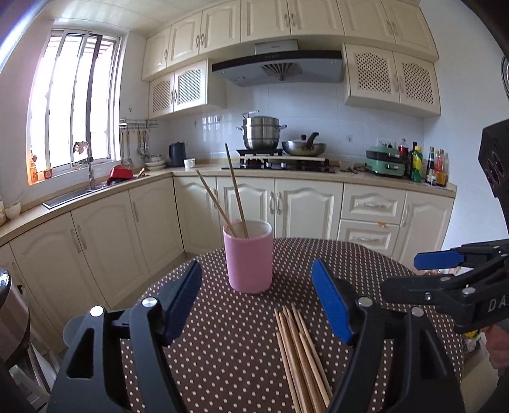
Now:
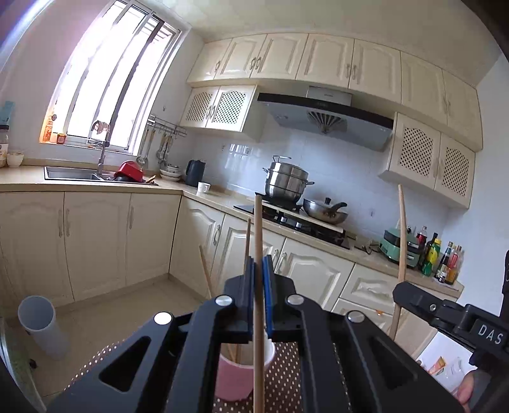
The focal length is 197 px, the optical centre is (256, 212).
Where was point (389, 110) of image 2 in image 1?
[335, 44]
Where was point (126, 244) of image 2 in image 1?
[139, 237]
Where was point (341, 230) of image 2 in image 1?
[323, 159]
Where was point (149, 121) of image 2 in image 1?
[120, 125]
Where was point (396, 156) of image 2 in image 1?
[354, 81]
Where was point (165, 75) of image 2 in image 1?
[120, 81]
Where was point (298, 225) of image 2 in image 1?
[283, 165]
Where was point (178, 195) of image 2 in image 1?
[169, 178]
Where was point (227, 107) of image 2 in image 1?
[188, 86]
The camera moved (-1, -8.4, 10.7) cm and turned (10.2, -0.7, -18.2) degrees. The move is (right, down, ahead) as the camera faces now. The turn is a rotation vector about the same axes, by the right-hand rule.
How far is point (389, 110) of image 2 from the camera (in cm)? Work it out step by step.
Match in image 1: (335, 44)
Lens distortion: too large to triangulate
Depth by eye: about 97.4 cm
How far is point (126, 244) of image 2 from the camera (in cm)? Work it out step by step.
Match in image 1: (139, 237)
Lens distortion: too large to triangulate
Depth by eye: about 101.9 cm
